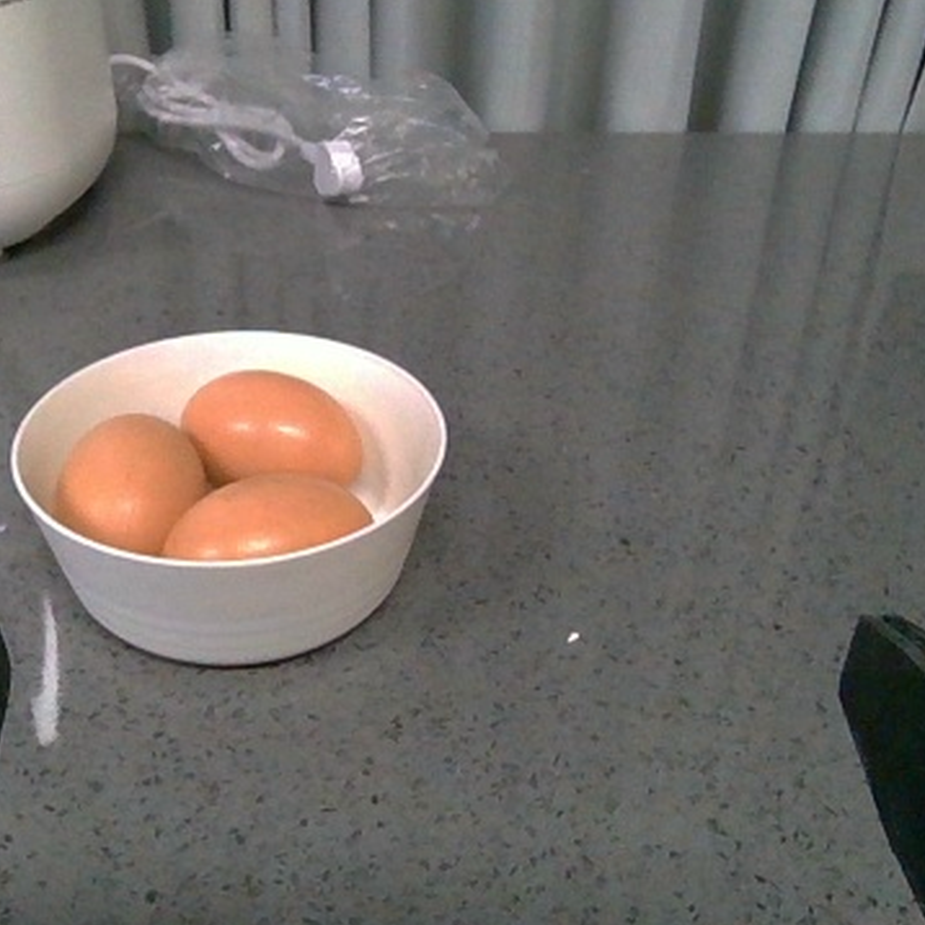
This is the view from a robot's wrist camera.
### left shift needed to align gripper with the bowl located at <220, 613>? Return a boolean.
True

### the egg located at <254, 419> less than 30 cm from the end effector fingertips
Return a boolean.
True

### how much further does the gripper need to advance to be level with the bowl
In centimeters, please. Just the number.
11.6

